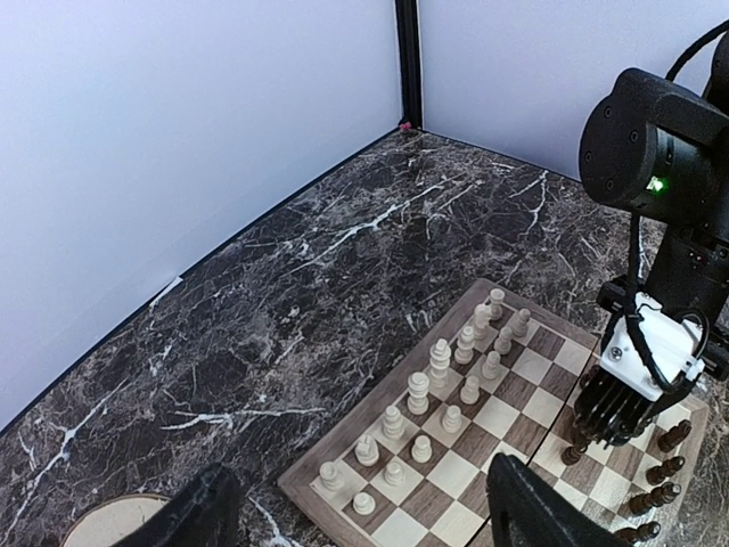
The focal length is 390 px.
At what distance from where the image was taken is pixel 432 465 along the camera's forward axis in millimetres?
274

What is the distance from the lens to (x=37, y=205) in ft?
1.094

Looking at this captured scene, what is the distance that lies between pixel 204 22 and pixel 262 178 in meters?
0.254

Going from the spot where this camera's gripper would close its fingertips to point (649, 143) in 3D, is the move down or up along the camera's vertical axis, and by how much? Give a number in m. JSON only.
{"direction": "up", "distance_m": 0.111}

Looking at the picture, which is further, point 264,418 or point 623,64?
point 623,64

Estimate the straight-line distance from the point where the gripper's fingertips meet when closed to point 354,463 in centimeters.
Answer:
21.3

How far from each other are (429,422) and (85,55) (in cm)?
50.2

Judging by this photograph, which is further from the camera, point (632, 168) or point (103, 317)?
point (103, 317)

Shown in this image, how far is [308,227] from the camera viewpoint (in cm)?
54.0

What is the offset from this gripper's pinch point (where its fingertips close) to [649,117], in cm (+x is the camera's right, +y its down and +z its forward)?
(12.6, -12.2, 3.5)

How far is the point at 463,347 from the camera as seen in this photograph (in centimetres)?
31.6

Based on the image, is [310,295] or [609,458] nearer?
[609,458]

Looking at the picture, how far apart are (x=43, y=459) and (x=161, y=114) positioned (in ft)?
1.433

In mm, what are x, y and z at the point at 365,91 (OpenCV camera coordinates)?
(19, -335, 664)

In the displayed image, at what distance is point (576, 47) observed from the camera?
475mm

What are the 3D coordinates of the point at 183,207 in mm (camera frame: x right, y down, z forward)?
(-233, -92, 495)

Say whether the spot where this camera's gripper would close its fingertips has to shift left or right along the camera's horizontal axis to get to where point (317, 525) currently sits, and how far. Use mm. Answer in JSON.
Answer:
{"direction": "left", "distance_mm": 33}

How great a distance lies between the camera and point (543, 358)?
1.062 feet

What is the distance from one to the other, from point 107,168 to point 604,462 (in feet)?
1.912

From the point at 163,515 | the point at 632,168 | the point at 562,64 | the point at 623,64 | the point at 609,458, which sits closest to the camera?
the point at 163,515

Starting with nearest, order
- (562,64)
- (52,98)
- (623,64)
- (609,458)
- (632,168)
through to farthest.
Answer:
(632,168) < (609,458) < (52,98) < (623,64) < (562,64)

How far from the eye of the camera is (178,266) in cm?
52.4

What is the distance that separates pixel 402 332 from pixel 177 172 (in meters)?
0.347

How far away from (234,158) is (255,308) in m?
0.226

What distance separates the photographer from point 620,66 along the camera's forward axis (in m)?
0.443

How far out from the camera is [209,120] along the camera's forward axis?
46.6 cm

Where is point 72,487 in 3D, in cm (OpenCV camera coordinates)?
(-29.8, 22.3, 29.5)
